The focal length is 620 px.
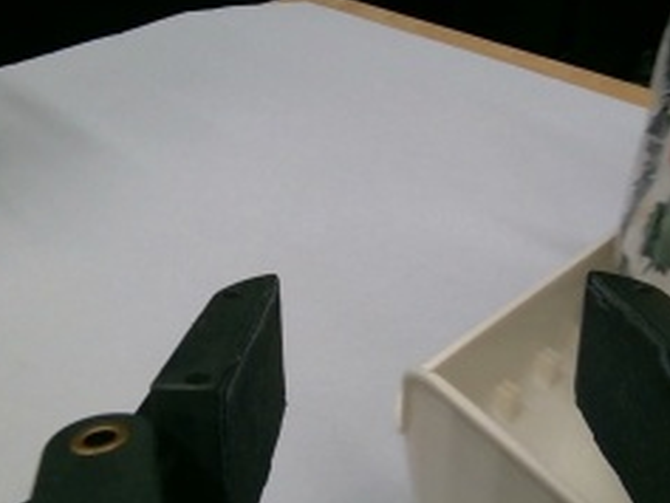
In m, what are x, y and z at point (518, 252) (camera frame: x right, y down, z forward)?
(0.097, 0.001, 0.319)

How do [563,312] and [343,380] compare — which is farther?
[343,380]

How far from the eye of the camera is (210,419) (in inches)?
2.75

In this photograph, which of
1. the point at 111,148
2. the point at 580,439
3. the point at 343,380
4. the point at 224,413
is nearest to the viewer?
the point at 224,413

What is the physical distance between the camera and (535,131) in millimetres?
420

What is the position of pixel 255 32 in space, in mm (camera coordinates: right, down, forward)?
(-75, -211, 608)

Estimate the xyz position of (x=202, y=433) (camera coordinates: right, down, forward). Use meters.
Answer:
(-0.015, 0.021, 0.070)

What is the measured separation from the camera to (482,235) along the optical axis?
1.091 ft

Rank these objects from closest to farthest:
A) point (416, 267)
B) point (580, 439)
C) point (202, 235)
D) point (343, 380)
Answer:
point (580, 439), point (343, 380), point (416, 267), point (202, 235)

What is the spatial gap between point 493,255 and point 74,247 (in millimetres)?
230

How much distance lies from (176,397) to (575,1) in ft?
5.670

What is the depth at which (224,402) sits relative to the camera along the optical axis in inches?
2.76

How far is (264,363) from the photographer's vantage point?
86 mm

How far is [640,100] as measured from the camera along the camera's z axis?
1.499 ft

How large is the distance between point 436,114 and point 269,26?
24.6cm

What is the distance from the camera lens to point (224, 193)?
38.4cm

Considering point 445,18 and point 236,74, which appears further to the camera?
point 445,18

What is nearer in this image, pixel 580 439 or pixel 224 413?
pixel 224 413

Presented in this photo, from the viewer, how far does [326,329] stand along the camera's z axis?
0.287 meters

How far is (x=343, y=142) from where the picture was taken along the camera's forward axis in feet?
1.396

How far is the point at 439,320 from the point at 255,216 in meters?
0.134

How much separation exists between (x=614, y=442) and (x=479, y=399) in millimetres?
138

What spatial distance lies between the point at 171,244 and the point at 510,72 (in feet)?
1.029
